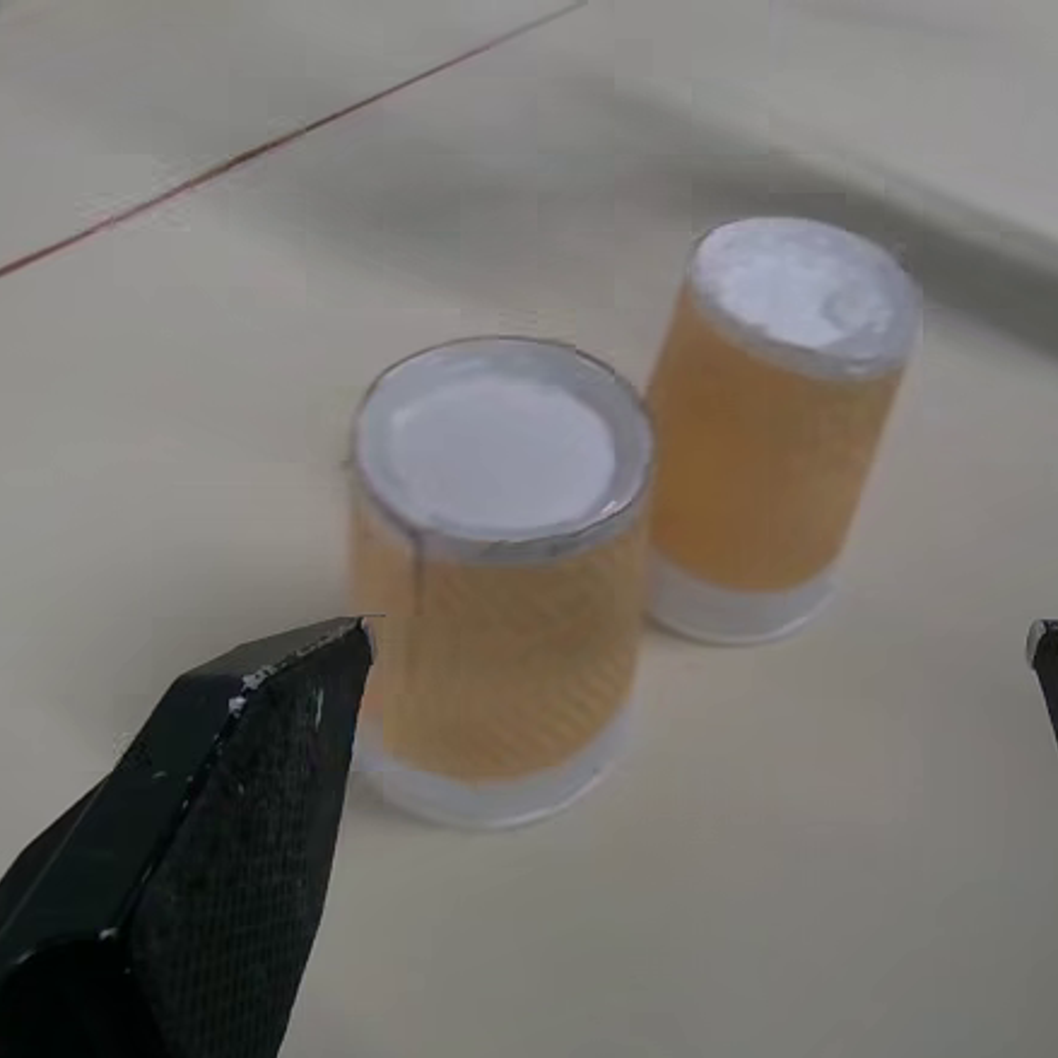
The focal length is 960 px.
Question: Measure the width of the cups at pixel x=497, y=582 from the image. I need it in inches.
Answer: Something like 2.1 inches.

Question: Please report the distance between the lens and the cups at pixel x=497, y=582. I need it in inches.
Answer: 6.4 inches, roughly.

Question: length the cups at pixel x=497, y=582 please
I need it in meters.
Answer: Probably 0.104 meters.

